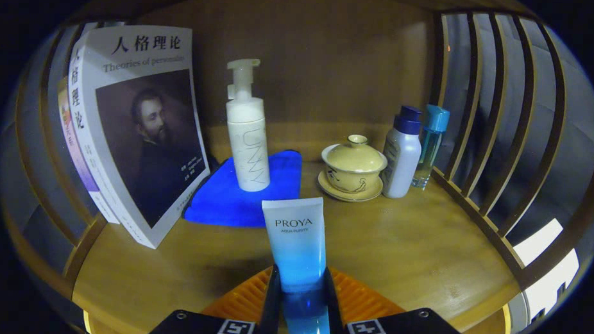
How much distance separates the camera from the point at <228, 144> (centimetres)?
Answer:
Roughly 33cm
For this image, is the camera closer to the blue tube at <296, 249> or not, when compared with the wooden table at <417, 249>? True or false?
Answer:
True
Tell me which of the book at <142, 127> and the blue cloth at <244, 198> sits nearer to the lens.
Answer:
The book
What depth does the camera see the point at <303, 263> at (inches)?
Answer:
Roughly 5in
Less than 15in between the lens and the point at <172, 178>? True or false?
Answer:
True
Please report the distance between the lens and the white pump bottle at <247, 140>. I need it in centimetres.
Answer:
Roughly 22cm
